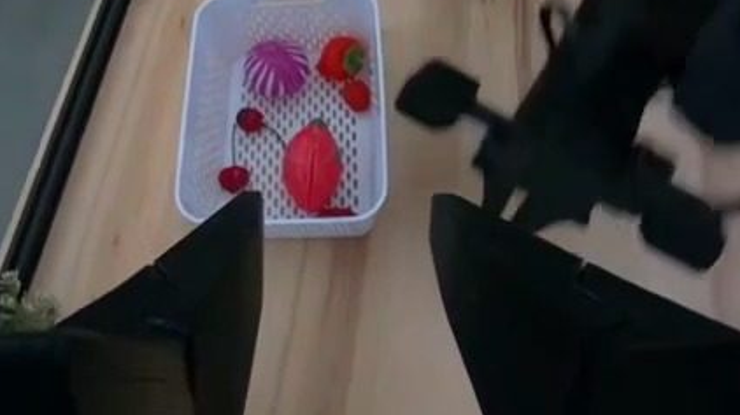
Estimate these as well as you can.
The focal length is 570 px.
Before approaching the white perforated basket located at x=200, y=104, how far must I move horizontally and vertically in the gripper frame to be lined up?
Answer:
Left 3.6 in and down 3.6 in
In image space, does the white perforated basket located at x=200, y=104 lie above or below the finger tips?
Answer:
Above
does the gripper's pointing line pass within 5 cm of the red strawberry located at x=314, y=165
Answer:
No
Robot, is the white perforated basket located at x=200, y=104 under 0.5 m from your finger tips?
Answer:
Yes
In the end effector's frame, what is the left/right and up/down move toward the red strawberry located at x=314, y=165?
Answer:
Right 0.1 in and down 4.9 in
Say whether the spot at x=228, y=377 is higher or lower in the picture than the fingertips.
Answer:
Lower
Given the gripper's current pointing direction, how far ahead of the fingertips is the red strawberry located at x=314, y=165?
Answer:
12.0 in
